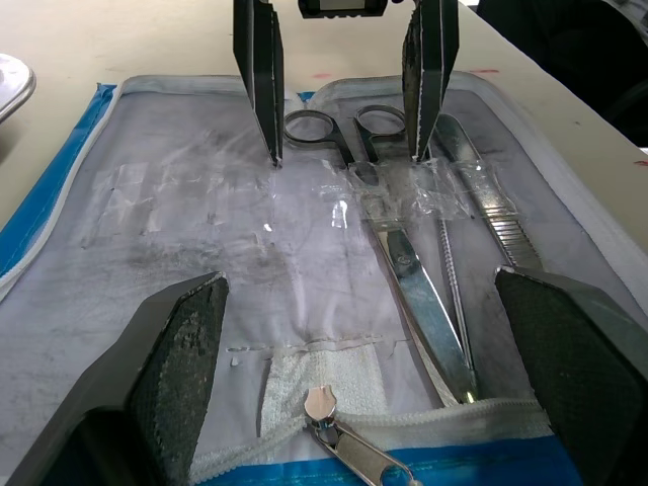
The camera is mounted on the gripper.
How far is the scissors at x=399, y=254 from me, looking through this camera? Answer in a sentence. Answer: The range from the camera to the scissors at x=399, y=254 is 11.1 centimeters.
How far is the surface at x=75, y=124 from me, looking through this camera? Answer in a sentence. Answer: The range from the camera to the surface at x=75, y=124 is 17.5 centimeters.
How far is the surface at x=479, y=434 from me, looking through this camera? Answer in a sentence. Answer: The range from the camera to the surface at x=479, y=434 is 7.7 centimeters.
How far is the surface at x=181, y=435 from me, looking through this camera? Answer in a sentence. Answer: The range from the camera to the surface at x=181, y=435 is 6.6 centimeters.
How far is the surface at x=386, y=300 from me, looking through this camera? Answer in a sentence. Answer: The range from the camera to the surface at x=386, y=300 is 10.1 centimeters.
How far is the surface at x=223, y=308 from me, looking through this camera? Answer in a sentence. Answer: The range from the camera to the surface at x=223, y=308 is 9.7 centimeters.
